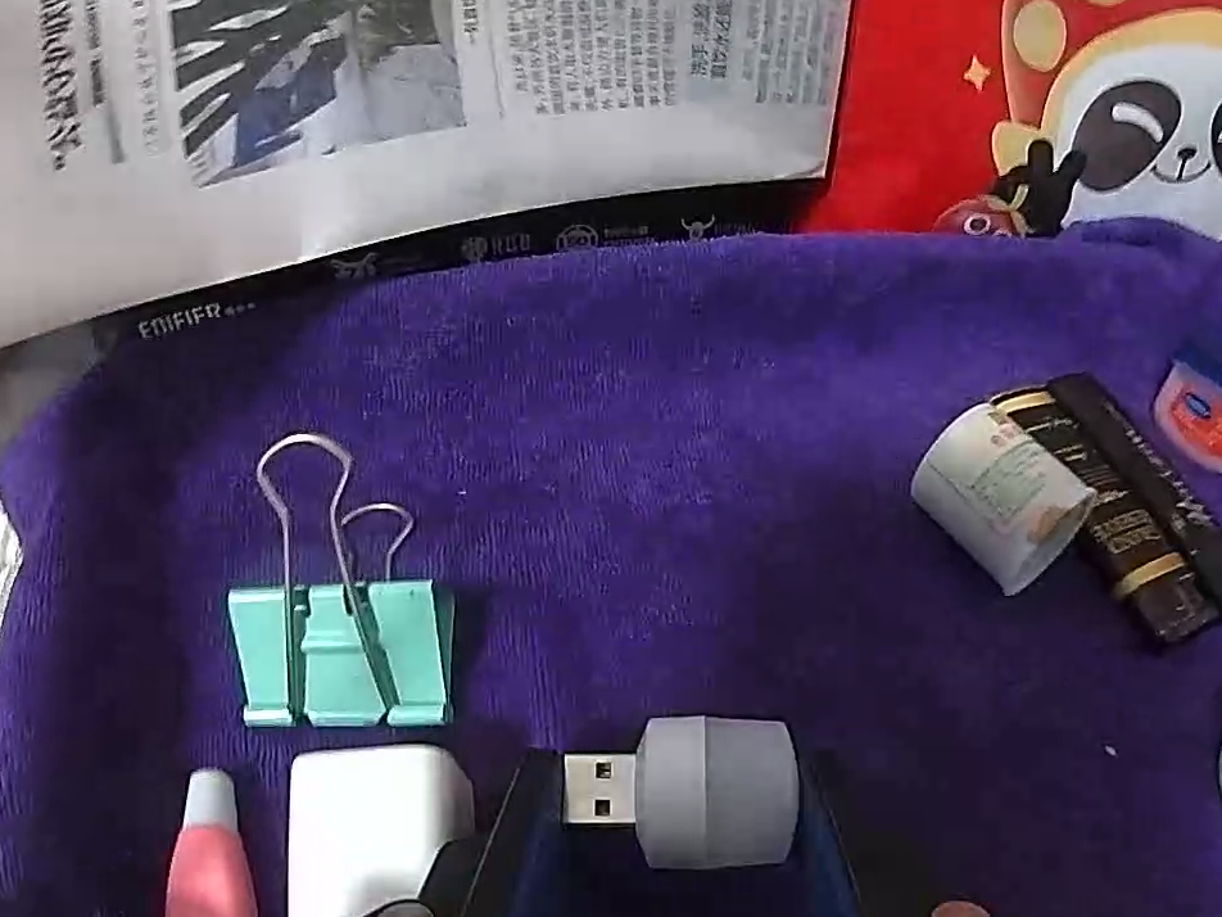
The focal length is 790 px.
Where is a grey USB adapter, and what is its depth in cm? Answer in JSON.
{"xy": [693, 793], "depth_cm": 10.5}
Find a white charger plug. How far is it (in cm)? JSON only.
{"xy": [372, 838], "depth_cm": 10.2}
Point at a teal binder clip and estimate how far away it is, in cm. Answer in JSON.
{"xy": [340, 638], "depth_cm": 13.1}
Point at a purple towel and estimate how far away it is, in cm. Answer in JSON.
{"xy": [693, 452], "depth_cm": 17.8}
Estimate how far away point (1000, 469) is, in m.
0.148
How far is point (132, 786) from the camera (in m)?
0.114
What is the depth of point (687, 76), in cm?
15.8
